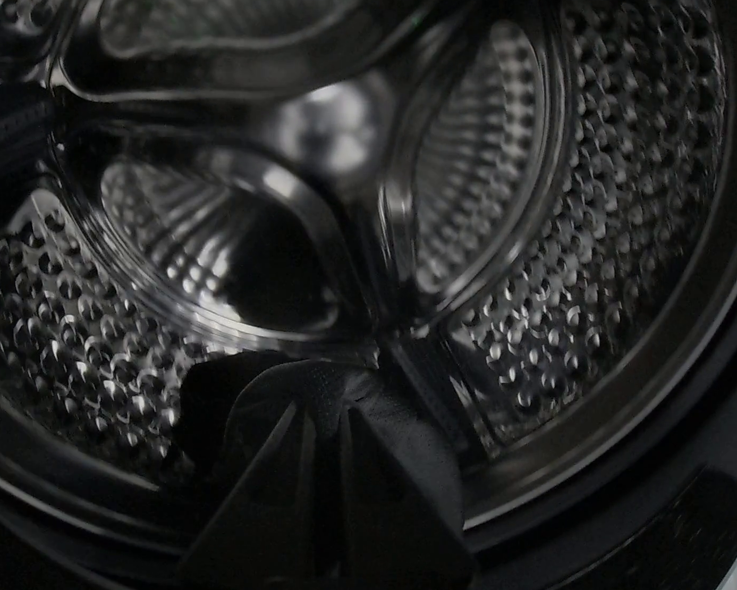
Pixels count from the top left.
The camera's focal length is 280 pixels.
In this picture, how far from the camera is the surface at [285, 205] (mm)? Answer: Roughly 215 mm from the viewpoint.
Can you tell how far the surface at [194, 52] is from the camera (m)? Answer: It's roughly 0.125 m from the lens.
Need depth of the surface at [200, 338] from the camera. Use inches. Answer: It's about 10.7 in away.
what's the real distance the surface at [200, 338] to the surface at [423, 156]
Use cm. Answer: I get 29.4 cm.
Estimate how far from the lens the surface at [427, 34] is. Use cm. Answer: 15.1 cm from the camera.
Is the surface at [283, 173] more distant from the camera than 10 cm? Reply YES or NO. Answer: YES
